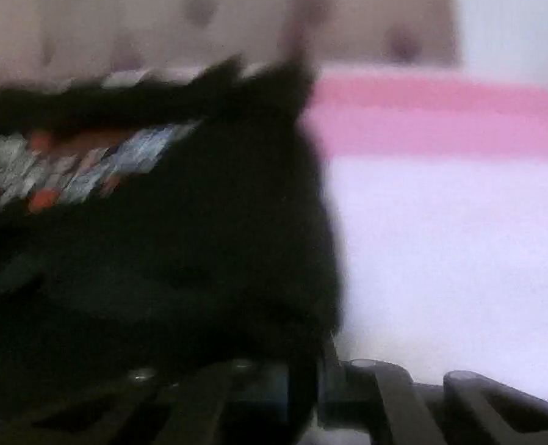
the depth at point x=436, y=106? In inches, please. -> Roughly 20.5 inches.
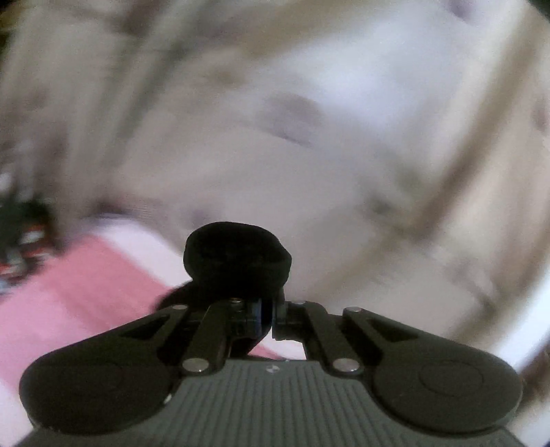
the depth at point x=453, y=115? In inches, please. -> Roughly 13.2 inches.
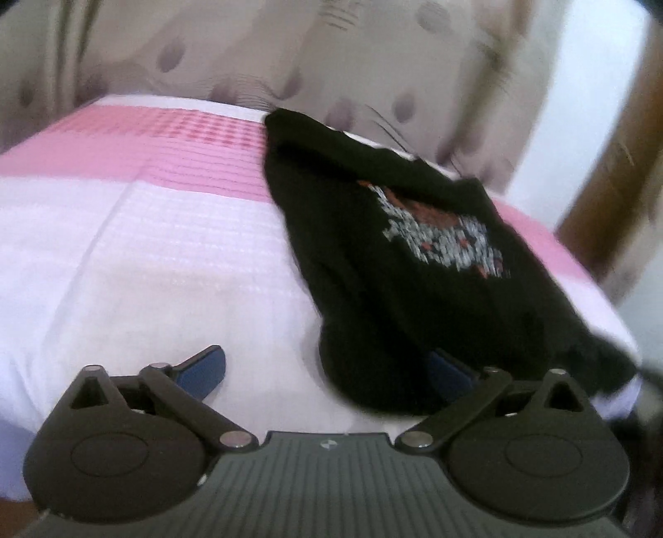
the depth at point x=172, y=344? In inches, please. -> Roughly 6.0 inches.
